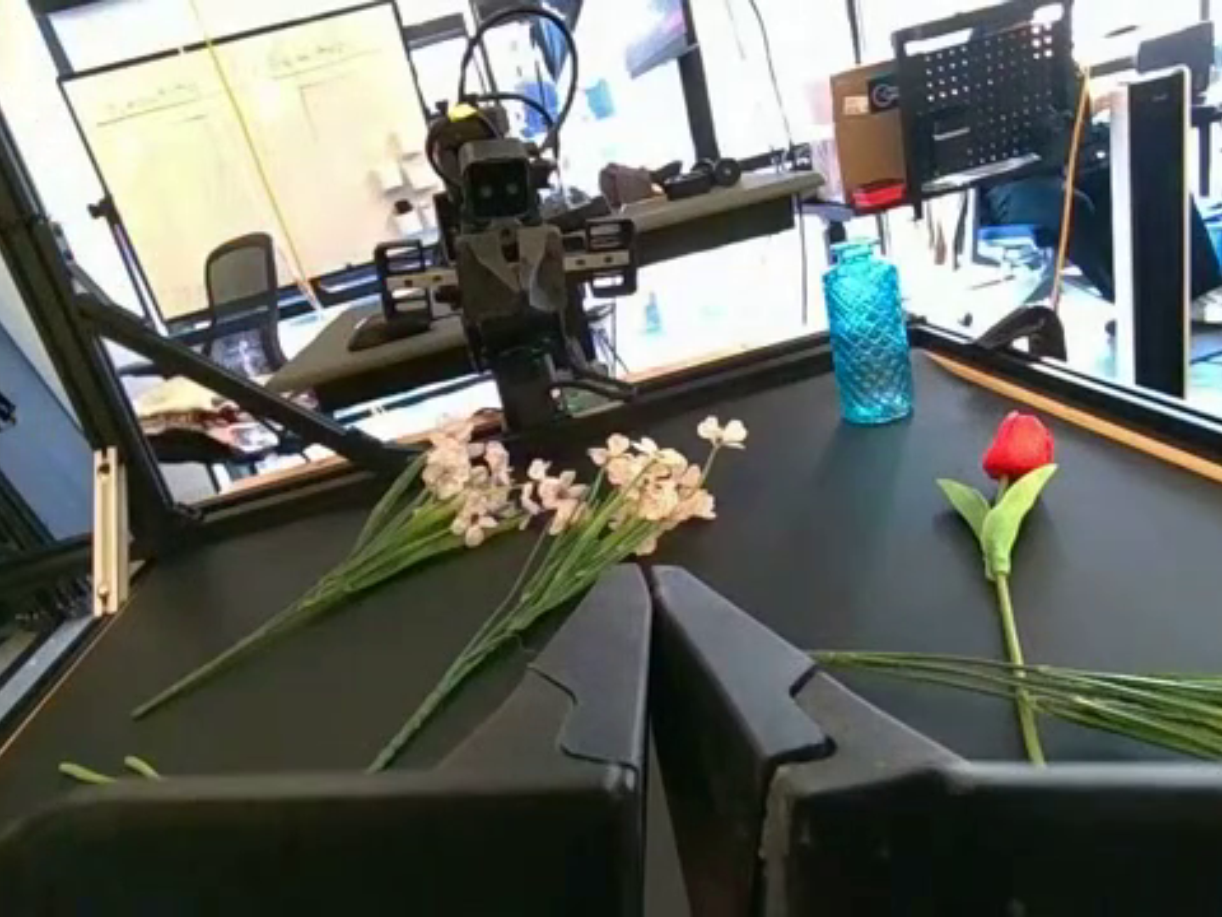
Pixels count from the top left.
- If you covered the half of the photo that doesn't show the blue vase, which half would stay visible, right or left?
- Right
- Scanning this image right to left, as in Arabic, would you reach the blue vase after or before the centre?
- Before
